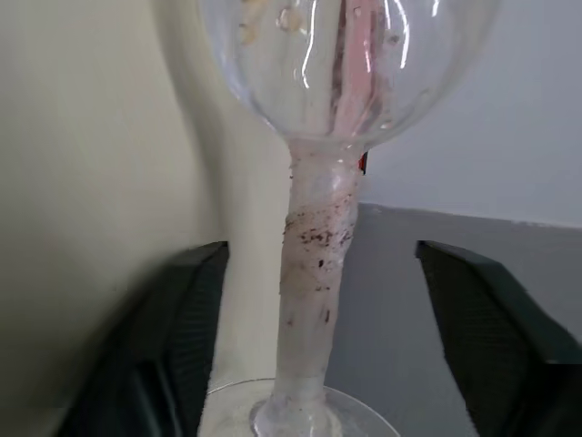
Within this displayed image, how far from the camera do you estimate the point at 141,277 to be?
82 millimetres

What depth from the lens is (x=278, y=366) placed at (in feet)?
0.333

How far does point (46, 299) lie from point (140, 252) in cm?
2.2

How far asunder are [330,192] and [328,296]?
0.027 meters

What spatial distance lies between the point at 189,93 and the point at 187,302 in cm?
5.9

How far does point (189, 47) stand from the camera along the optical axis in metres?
0.096

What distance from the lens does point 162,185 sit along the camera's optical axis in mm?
89

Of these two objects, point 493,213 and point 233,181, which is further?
point 493,213

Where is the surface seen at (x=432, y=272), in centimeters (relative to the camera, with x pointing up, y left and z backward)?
(-1.5, -4.0, -9.8)

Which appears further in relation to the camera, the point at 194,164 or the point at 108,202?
the point at 194,164

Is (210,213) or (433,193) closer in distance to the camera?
(210,213)

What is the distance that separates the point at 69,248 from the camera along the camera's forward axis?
6.5 centimetres

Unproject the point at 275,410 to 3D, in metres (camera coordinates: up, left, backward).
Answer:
(-0.057, 0.003, -0.104)

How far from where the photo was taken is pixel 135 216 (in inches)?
3.12

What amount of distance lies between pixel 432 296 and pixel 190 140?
0.264 ft

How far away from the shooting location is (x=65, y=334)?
0.216 feet

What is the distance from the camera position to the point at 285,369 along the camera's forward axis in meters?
0.099
